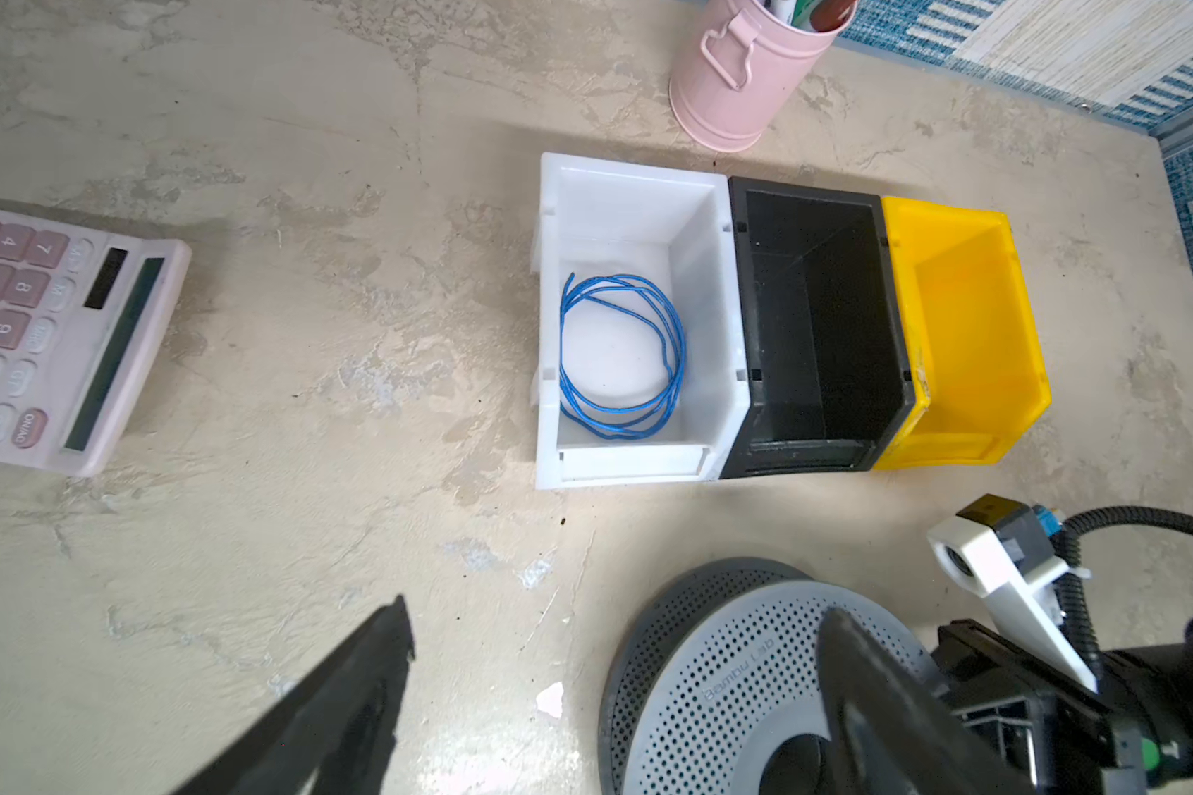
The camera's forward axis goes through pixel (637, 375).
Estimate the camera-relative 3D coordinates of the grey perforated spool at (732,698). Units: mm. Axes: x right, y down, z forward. (64, 167, 252)
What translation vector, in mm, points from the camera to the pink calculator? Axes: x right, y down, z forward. (-289, -36, 251)
